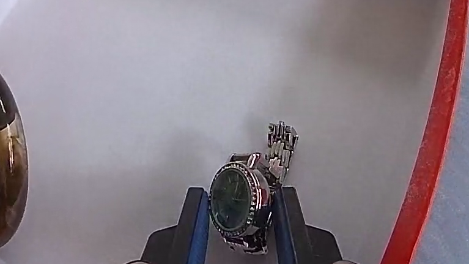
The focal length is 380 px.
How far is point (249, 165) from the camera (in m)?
0.120
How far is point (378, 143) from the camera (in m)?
0.127
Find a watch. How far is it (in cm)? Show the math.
Pixel: (243, 186)
Edges: (215, 174), (274, 190)
Apparent span = √((274 - 215)² + (190 - 174)²) = 61 px
True span ≈ 1.9 cm
Depth = focal length · true span / apparent span = 380 · 1.9 / 61 = 11.8 cm
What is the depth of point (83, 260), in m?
0.117
